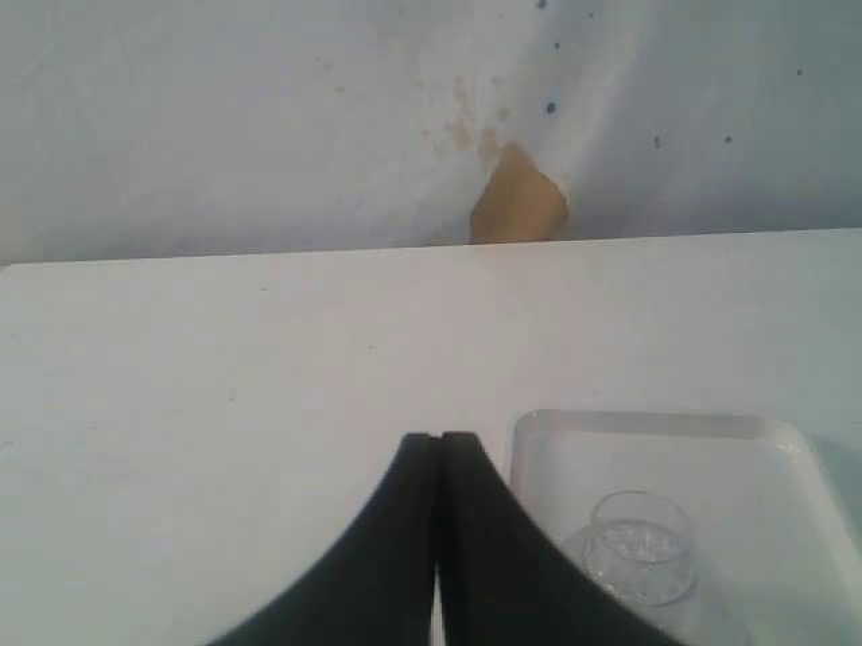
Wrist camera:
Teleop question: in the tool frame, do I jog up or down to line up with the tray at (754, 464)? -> Down.
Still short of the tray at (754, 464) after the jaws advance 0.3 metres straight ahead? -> No.
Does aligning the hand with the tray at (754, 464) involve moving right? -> Yes.
